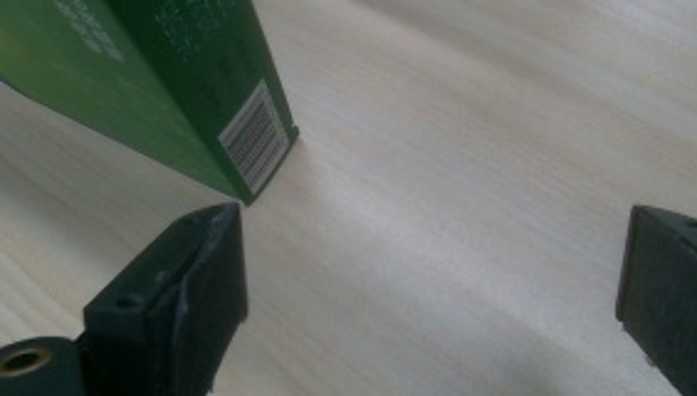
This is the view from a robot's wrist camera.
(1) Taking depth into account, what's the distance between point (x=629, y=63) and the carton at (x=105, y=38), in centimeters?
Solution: 15.0 cm
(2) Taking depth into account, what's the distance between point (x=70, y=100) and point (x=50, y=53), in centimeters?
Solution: 3.2 cm
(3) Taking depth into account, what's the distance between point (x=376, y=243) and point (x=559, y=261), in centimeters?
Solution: 4.9 cm
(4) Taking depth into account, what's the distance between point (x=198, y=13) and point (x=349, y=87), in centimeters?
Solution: 7.3 cm
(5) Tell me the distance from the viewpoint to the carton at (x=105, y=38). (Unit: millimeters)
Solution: 99 mm
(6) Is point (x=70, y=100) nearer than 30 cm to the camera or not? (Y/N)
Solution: Y
